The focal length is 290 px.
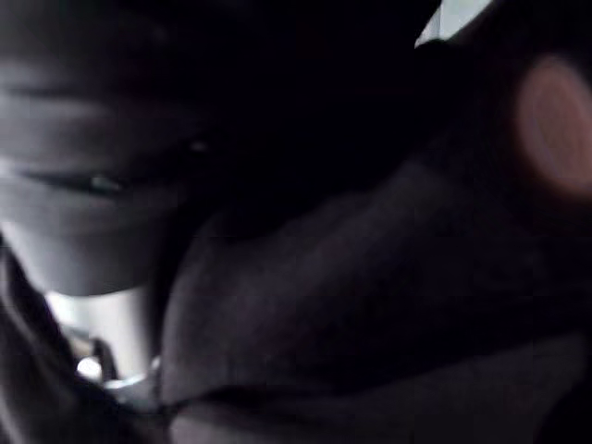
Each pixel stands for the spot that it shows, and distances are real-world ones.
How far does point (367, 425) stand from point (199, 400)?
0.042 metres

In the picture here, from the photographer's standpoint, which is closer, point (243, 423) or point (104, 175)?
point (243, 423)

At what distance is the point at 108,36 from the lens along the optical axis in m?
0.071

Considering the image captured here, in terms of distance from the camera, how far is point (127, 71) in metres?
0.078

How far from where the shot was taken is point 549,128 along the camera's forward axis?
2.91 inches

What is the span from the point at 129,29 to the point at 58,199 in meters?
0.055

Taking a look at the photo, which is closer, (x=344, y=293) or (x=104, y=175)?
(x=344, y=293)

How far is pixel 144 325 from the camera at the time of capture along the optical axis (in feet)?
0.315

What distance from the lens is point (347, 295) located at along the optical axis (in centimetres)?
6.5

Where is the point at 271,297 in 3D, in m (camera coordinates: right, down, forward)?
(-0.004, 0.014, 0.069)

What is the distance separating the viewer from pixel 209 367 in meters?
0.069

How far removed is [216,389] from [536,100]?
121mm

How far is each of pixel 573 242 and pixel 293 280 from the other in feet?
0.234

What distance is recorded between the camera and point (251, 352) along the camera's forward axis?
67 mm

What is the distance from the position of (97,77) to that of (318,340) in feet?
0.280

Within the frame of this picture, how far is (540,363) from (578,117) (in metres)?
0.062

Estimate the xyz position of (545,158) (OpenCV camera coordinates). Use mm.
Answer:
(70, -22, 79)

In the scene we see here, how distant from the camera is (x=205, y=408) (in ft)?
0.217

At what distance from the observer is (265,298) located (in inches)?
2.73

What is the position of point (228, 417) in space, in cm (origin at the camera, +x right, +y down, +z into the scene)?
(-1.3, 3.9, 6.3)

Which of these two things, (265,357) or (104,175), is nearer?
(265,357)
